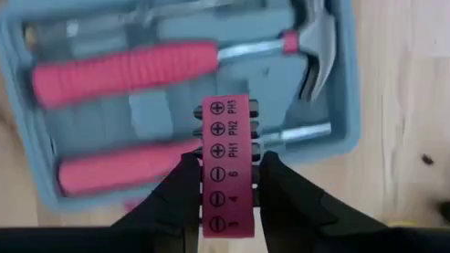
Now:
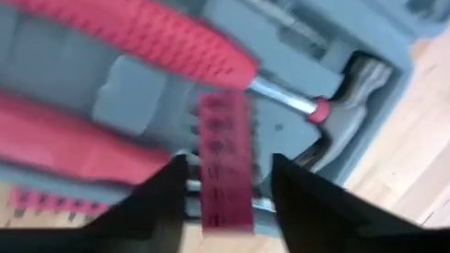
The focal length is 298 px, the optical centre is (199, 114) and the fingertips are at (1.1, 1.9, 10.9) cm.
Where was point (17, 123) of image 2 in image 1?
[102, 164]
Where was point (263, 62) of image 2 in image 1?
[218, 39]
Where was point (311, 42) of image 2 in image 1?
[245, 2]
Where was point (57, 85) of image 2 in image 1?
[111, 132]
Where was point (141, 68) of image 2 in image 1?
[146, 94]
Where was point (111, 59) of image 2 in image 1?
[127, 100]
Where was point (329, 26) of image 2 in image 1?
out of view
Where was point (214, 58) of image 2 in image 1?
[182, 60]
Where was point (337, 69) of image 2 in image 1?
[285, 3]
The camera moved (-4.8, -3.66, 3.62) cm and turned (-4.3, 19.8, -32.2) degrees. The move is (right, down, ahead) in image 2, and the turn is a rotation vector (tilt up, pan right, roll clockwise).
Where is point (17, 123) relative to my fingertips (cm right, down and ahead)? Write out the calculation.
Same point in image 1: (102, 164)
Lens distortion: small
With the camera's turn undone = (102, 164) rotated by (4.3, -19.8, 32.2) degrees = (-35, 46)
Shift in y = 46 - 123 = -77 px
Pixels from centre = 46 - 114 = -68 px
Depth = (focal length * move down - pixels from centre * move ahead) / shift = (298 * (-3.66) - (-68) * 3.62) / (-77) = (-1090.68 - (-246.16)) / (-77) = -844.52 / (-77) = 11.0 cm
Right of the camera = (x - centre x) * depth / focal length = (17 - 199) * 11.0 / 298 = -6.7 cm
Down from the camera = (y - centre y) * depth / focal length = (123 - 114) * 11.0 / 298 = 0.3 cm
From the fingertips = (right, down, depth) - fingertips = (-6.7, 0.3, 11.0) - (1.1, 1.9, 10.9) = (-7.8, -1.6, 0.1) cm
If I closed now, would that point be between the fingertips? no
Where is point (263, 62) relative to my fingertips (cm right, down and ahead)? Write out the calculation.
Same point in image 1: (218, 39)
Lens distortion: small
With the camera's turn undone = (218, 39) rotated by (4.3, -19.8, 32.2) degrees = (163, 8)
Shift in x = 163 - 263 = -100 px
Pixels from centre = 163 - 199 = -36 px
Depth = (focal length * move right - pixels from centre * move ahead) / shift = (298 * (-4.8) - (-36) * 3.62) / (-100) = (-1430.4 - (-130.32)) / (-100) = -1300.08 / (-100) = 13.0 cm
Right of the camera = (x - centre x) * depth / focal length = (263 - 199) * 13.0 / 298 = 2.8 cm
Down from the camera = (y - centre y) * depth / focal length = (62 - 114) * 13.0 / 298 = -2.3 cm
From the fingertips = (right, down, depth) - fingertips = (2.8, -2.3, 13.0) - (1.1, 1.9, 10.9) = (1.7, -4.2, 2.1) cm
If I closed now, would that point be between the fingertips? no
